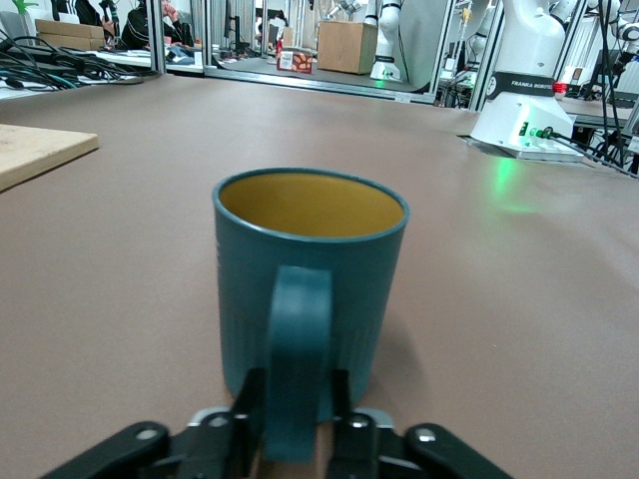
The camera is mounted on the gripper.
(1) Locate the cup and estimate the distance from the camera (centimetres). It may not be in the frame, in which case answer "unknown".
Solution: (310, 268), 12.3 centimeters
